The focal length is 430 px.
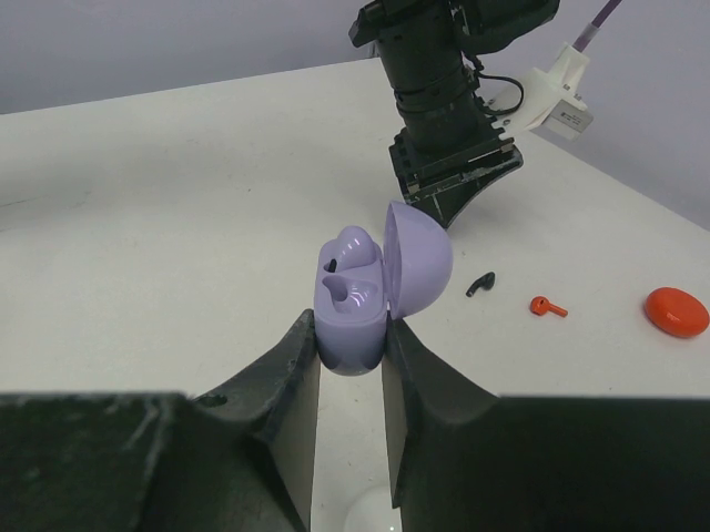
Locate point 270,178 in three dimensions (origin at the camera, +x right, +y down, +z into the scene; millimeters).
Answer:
(-98, -102, 488)

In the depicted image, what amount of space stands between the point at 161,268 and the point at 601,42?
1.901ft

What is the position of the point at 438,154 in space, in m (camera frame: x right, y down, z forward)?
(0.066, -0.093, 0.349)

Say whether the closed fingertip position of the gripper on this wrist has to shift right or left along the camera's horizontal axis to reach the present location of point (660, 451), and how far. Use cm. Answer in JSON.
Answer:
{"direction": "right", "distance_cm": 2.4}

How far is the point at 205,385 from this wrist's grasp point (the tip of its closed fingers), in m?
0.19

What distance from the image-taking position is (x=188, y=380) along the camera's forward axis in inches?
11.84

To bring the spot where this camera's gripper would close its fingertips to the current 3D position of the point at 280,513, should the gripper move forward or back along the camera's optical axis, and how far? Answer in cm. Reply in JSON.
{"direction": "back", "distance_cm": 7.5}

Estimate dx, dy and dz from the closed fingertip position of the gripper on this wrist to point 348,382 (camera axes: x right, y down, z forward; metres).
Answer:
(-0.004, 0.065, 0.163)

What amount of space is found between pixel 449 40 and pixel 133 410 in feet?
1.04

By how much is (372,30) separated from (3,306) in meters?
0.34

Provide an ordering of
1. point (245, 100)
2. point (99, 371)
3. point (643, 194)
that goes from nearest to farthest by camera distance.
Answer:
1. point (99, 371)
2. point (643, 194)
3. point (245, 100)

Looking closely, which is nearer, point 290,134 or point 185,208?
point 185,208

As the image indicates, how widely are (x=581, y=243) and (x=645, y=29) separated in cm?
27.0

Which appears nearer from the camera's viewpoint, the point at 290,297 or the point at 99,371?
the point at 99,371

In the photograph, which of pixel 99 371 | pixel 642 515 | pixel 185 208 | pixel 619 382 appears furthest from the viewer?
pixel 185 208

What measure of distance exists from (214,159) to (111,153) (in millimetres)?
117

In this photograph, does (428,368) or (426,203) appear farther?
(426,203)

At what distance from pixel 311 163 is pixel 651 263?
15.30 inches

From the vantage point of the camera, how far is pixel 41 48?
58.9 cm

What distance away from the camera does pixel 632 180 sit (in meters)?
0.56

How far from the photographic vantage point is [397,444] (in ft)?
0.33

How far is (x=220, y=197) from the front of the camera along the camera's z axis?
1.490ft

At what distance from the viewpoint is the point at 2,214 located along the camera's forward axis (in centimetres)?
40.5

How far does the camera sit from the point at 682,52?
47.5 centimetres

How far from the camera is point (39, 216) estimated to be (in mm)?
408

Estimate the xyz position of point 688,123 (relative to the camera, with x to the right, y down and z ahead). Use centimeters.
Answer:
(38.3, -16.8, 49.3)

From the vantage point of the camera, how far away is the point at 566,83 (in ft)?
1.09
